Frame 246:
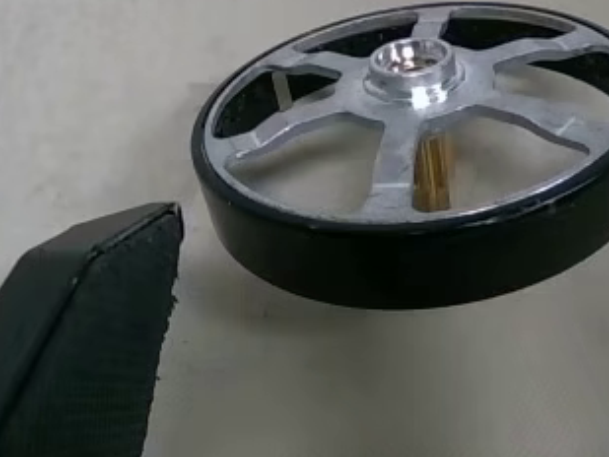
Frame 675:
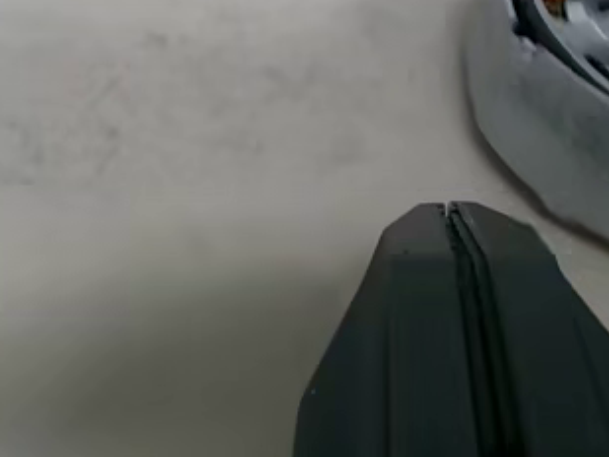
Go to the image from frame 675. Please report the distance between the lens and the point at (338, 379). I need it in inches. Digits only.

3

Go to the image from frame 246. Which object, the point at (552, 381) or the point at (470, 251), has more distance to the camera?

point at (552, 381)

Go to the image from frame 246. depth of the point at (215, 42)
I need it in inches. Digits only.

7

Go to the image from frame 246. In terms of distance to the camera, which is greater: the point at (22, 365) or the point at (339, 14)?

point at (339, 14)

